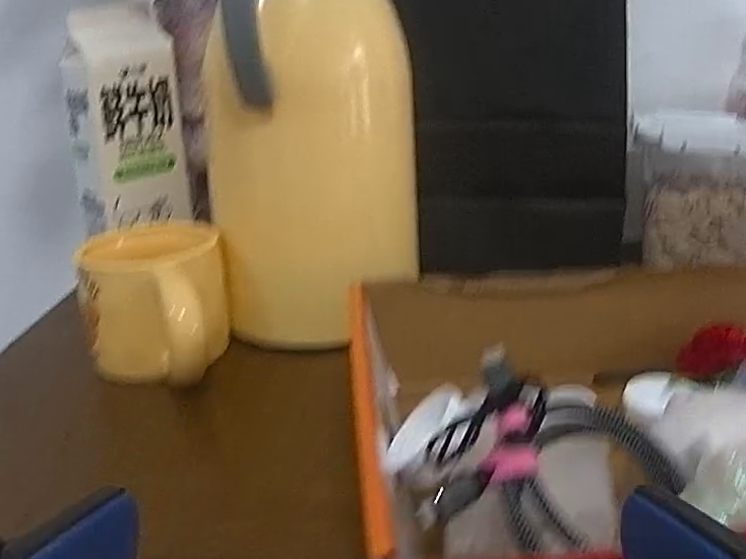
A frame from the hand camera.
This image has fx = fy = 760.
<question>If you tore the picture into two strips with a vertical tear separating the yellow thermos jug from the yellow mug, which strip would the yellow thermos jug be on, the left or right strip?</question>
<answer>right</answer>
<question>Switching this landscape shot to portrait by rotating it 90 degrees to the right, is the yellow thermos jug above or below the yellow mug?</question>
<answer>below</answer>
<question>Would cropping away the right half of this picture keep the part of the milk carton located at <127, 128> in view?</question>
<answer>yes</answer>
